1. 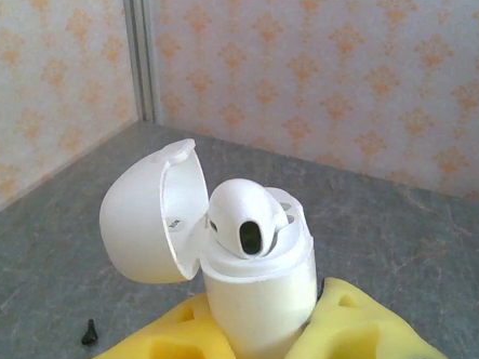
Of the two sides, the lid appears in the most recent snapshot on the left.
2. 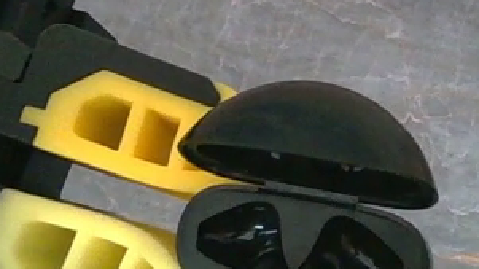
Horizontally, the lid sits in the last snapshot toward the right.
